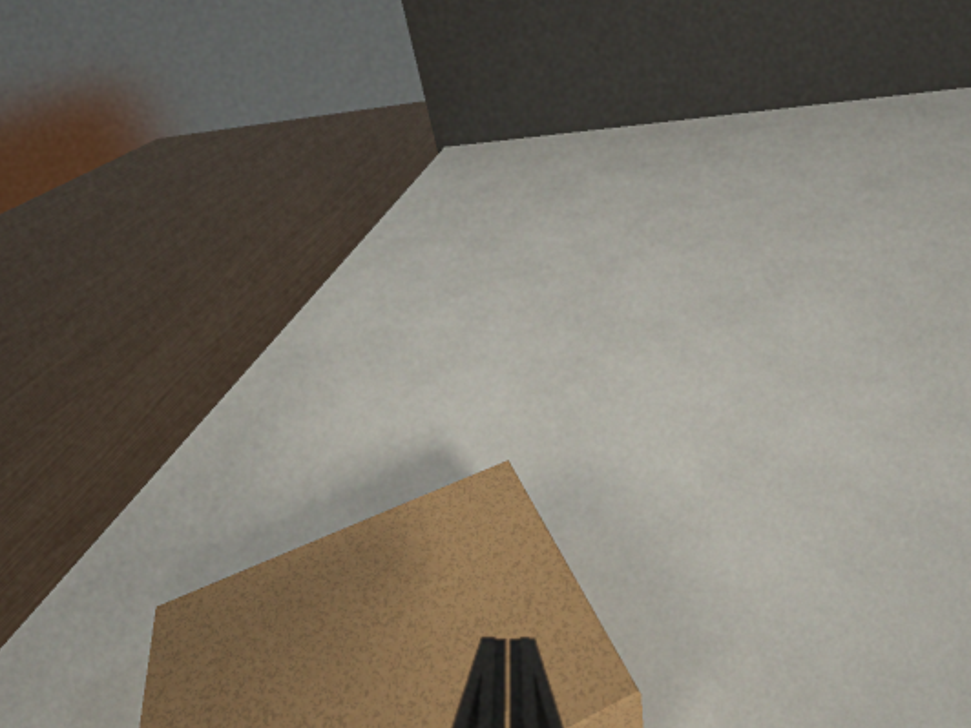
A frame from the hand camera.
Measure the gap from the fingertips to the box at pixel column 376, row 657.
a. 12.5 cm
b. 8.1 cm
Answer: b.
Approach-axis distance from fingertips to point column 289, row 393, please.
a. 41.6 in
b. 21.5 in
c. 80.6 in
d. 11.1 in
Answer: d.
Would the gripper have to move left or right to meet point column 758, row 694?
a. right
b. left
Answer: a.
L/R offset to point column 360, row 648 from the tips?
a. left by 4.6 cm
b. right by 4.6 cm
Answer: a.
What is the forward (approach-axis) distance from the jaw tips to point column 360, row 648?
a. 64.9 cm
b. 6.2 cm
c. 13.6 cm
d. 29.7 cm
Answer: b.
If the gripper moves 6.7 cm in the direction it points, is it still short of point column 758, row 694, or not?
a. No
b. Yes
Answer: b.
